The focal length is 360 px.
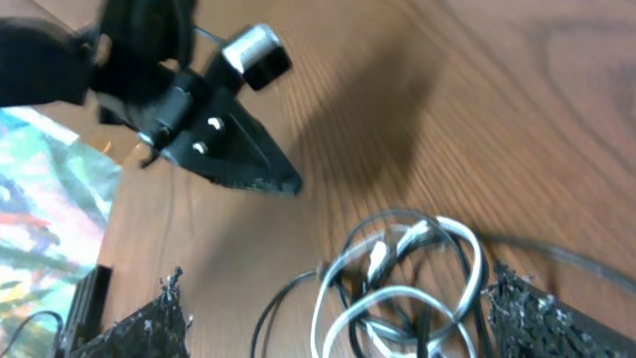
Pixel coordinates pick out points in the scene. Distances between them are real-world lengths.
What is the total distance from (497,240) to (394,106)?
178mm

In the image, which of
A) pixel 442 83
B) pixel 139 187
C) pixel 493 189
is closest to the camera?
pixel 493 189

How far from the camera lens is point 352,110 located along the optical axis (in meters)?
0.402

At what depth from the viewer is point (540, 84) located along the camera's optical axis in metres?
0.270

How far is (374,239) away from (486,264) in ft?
0.296

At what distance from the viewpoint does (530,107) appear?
26.5 centimetres

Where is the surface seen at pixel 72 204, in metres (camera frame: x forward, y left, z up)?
(0.952, 0.641, -0.067)

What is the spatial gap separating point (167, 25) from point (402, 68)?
23.1 centimetres

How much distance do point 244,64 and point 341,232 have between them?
0.162 m

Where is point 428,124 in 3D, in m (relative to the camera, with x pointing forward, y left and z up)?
(0.322, -0.099, 0.049)

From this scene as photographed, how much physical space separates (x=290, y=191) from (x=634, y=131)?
23.3 cm

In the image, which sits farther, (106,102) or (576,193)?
(106,102)

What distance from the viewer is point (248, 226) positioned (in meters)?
0.413

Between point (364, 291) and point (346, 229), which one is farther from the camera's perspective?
point (346, 229)

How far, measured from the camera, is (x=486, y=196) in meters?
0.252

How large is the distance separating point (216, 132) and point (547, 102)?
0.800 ft

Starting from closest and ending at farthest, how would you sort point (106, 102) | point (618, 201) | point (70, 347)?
point (618, 201) → point (106, 102) → point (70, 347)

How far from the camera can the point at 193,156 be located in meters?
0.269

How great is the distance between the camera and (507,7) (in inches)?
13.19

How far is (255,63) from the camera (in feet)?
0.957

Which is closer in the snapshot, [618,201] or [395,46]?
[618,201]

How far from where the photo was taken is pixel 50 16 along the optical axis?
667 millimetres

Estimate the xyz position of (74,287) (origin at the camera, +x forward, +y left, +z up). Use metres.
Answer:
(1.144, 0.770, -0.341)
